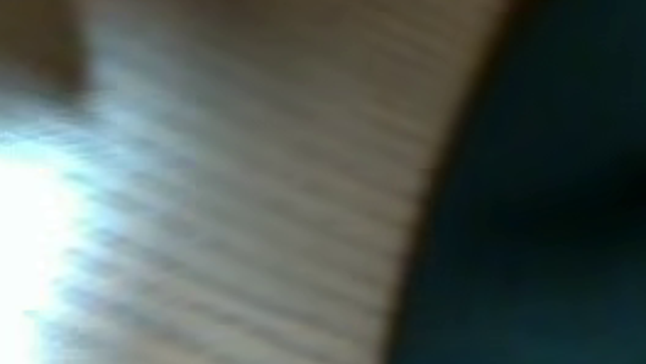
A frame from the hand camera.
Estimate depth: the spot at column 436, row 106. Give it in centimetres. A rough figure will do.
15 centimeters

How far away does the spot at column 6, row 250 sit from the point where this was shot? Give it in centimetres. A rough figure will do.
15 centimeters

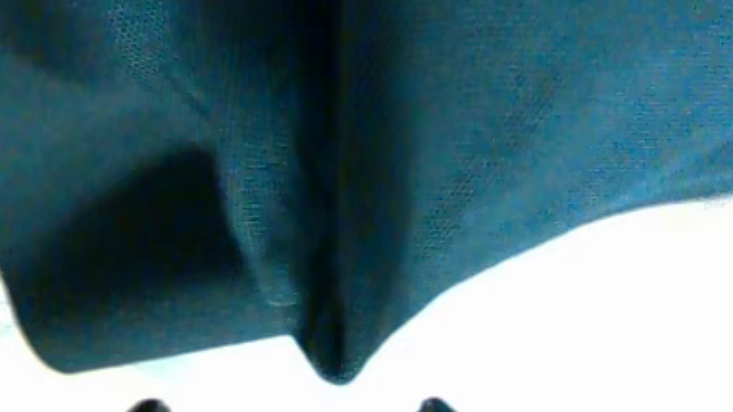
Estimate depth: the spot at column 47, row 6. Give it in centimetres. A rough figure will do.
11 centimeters

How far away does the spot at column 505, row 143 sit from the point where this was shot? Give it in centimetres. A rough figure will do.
14 centimeters

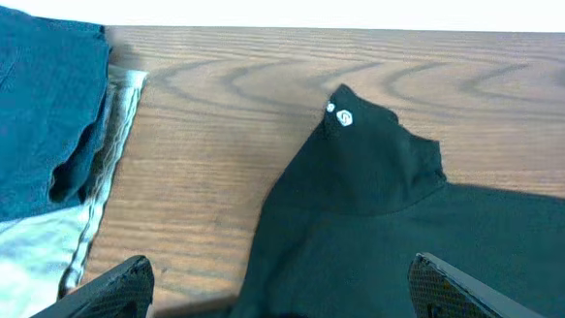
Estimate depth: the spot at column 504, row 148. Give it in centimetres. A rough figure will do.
37 centimeters

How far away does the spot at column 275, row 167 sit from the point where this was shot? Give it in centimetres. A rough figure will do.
34 centimeters

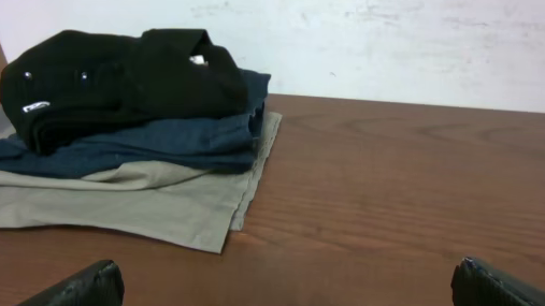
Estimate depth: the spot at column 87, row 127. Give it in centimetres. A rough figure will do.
34 centimeters

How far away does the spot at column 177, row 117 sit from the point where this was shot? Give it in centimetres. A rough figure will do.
37 centimeters

